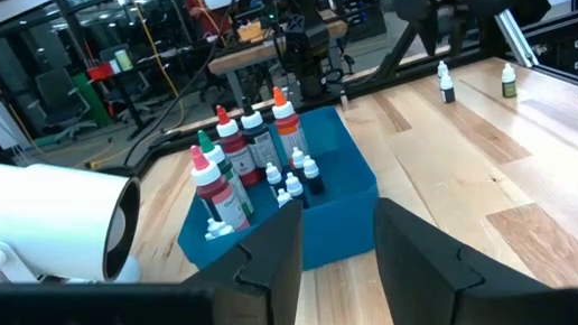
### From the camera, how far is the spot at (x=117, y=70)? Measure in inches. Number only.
136.8

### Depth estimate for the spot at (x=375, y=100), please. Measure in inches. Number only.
26.9

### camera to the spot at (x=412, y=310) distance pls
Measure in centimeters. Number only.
7.5

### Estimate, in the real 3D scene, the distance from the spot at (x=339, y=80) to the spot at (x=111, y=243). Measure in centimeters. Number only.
53.9

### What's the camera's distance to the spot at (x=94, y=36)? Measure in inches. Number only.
149.1

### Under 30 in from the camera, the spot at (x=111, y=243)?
Yes.

